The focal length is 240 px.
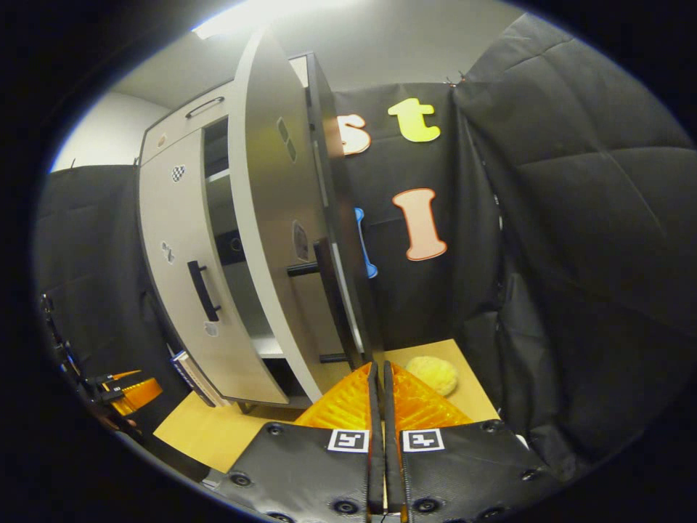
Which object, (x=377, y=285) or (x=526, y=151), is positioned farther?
(x=377, y=285)

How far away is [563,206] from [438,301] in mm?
646

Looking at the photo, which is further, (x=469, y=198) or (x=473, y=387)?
(x=469, y=198)

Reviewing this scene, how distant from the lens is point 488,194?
78.8 centimetres

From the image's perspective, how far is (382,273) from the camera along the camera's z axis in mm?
883

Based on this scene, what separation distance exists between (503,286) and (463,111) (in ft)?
2.972

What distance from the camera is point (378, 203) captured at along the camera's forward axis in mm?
852

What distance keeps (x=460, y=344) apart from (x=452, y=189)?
78.4 centimetres

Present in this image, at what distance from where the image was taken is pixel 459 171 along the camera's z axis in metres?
0.831

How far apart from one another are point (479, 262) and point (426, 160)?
52.5cm

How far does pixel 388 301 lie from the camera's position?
0.897 metres

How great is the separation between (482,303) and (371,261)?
52.4cm

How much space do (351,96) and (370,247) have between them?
0.776 m

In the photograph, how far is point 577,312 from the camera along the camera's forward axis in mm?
418

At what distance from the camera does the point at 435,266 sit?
0.891 meters

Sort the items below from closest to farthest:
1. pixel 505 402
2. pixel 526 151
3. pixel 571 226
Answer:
pixel 571 226 → pixel 526 151 → pixel 505 402

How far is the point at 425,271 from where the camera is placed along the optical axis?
2.926 feet

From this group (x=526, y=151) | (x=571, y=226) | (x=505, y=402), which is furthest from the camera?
(x=505, y=402)

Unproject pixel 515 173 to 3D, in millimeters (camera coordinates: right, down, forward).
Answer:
(542, -342, 589)

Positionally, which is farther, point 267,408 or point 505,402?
point 505,402

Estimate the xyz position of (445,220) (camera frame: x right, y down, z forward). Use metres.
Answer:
(0.379, -0.187, 0.860)

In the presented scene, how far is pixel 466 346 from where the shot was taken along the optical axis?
2.993ft

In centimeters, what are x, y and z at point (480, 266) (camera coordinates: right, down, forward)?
(53.7, 2.3, 85.4)
